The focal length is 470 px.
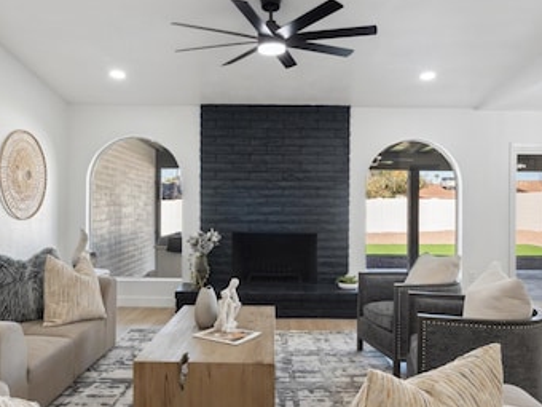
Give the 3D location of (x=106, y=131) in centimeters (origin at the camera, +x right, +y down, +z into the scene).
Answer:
(-205, -90, 586)

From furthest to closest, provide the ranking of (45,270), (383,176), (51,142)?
(383,176) > (51,142) > (45,270)

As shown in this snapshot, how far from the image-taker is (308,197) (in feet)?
19.0

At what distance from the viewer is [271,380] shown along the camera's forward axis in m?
2.48

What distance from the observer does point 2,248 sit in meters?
4.32

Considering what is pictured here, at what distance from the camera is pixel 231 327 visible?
3049 mm

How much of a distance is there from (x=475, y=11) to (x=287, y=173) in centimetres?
278

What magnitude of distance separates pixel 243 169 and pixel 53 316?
2.97m

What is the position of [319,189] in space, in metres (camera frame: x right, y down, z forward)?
(0.61, -0.18, 5.79)

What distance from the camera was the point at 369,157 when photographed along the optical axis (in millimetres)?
5812

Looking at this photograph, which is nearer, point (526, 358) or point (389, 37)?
point (526, 358)

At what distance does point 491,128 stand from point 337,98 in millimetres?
2014

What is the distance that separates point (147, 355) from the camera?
2588mm

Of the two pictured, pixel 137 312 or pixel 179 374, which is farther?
pixel 137 312

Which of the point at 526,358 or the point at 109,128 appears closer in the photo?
the point at 526,358

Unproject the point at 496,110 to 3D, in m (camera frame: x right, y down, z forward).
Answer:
(2.82, -1.15, 5.75)

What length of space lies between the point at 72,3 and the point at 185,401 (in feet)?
10.2

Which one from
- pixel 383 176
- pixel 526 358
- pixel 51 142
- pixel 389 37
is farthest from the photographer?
pixel 383 176

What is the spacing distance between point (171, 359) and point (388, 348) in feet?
5.50

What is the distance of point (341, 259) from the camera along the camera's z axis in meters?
5.78

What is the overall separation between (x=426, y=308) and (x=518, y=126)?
3.85 m

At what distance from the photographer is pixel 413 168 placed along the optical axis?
246 inches

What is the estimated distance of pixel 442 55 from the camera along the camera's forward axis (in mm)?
4454
